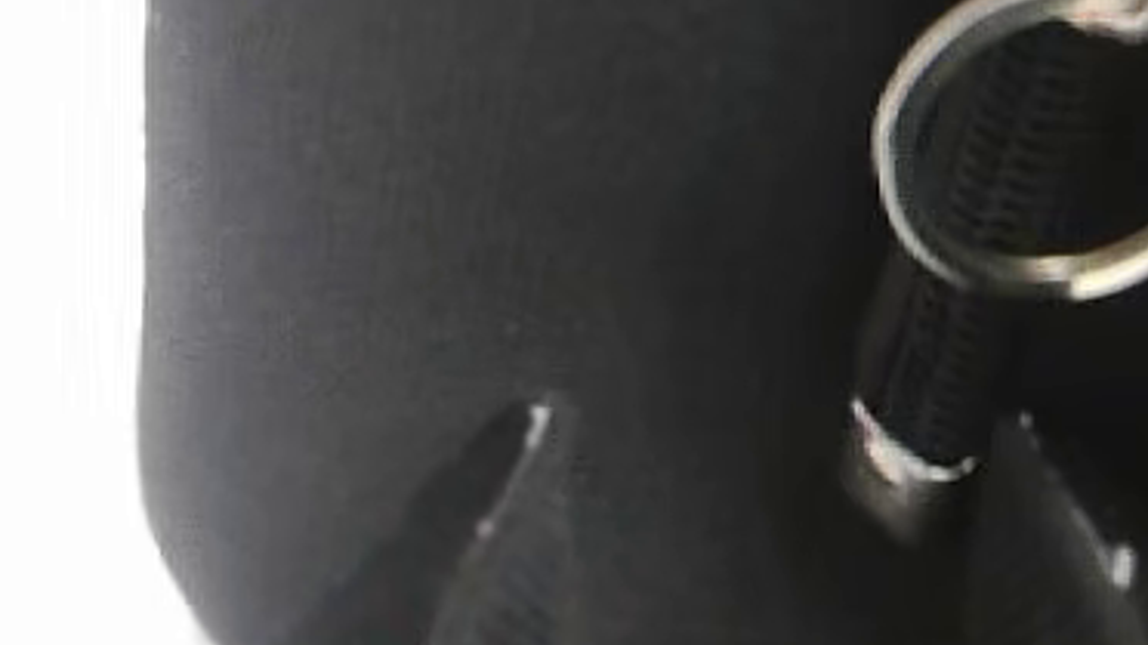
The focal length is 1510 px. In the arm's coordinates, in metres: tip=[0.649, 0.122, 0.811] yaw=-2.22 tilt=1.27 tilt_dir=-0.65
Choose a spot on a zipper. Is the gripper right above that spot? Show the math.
Zipper: at (1072, 87)
Spot straight below the gripper: (779, 594)
Offset right in the image ≈ 0.017 m
Offset up in the image ≈ 0.009 m
Image right, in the arm's axes = (cos(yaw), sin(yaw)) = (cos(-2.22), sin(-2.22)) = (-0.605, -0.797)
Image up, in the arm's axes = (-sin(yaw), cos(yaw)) = (0.797, -0.605)
Move = offset right × image right + offset up × image up = 0.017 × (-0.605, -0.797) + 0.009 × (0.797, -0.605) = (-0.003, -0.019) m
Target = tip + move = (0.649, 0.122) + (-0.003, -0.019) = (0.646, 0.103) m
Distance to move = √((-0.003)² + (-0.019)²) = 0.019 m
Lined up (within 0.02 m)? 0.019 < 0.02, so yes
